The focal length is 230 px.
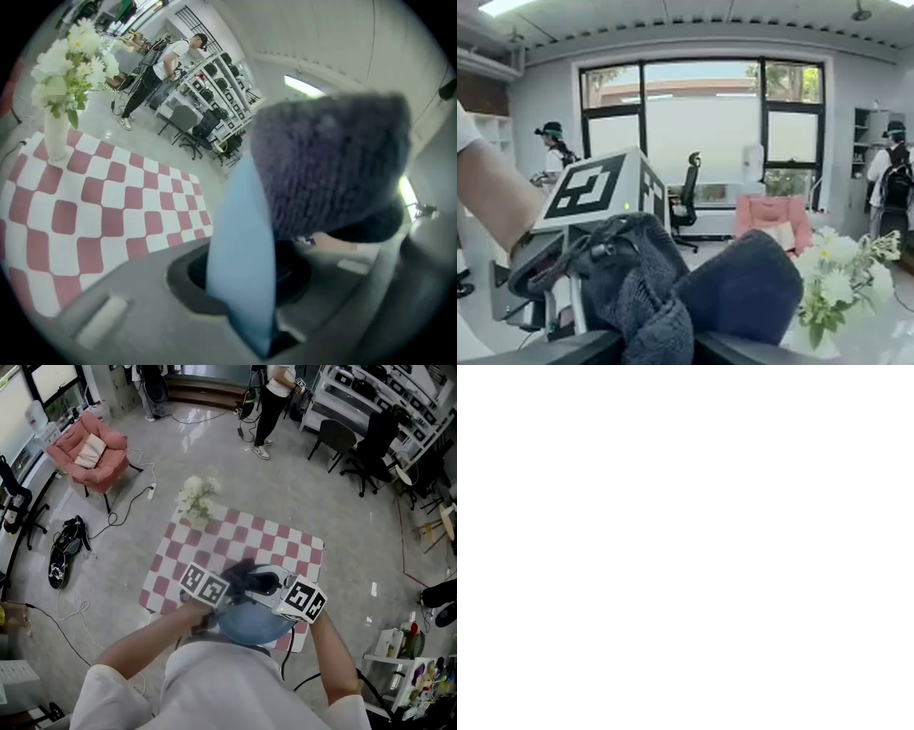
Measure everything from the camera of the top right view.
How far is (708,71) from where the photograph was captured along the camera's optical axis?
3.22m

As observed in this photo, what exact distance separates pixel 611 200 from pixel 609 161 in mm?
38

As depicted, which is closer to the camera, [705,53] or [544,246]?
[544,246]

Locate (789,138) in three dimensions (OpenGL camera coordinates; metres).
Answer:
(1.495, 0.656, -3.309)

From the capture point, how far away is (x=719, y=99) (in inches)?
128.74

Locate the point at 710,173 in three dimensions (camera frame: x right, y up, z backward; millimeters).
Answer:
(355, 126, -3384)

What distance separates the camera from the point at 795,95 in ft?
10.60

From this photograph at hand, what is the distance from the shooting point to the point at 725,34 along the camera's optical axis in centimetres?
284.3

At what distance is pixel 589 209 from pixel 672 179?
3276 millimetres

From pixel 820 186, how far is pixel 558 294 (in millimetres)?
3792

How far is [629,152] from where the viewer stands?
15.5 cm

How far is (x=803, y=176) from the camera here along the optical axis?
11.010 feet

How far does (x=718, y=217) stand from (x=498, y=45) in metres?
3.88

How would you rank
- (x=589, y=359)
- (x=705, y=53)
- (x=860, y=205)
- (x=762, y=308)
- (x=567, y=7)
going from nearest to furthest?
(x=589, y=359) < (x=762, y=308) < (x=567, y=7) < (x=860, y=205) < (x=705, y=53)

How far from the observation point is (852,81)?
9.685 feet

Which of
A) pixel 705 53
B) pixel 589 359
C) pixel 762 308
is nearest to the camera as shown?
pixel 589 359

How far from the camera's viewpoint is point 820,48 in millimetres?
2912

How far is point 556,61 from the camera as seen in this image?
9.868 ft

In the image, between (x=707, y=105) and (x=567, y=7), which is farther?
(x=707, y=105)

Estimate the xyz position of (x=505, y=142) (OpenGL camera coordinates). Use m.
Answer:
(-2.559, 0.652, -2.840)

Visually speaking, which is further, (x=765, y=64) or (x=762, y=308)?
(x=765, y=64)

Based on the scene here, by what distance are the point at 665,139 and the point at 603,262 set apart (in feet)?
10.87

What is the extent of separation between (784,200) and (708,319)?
7.378 ft
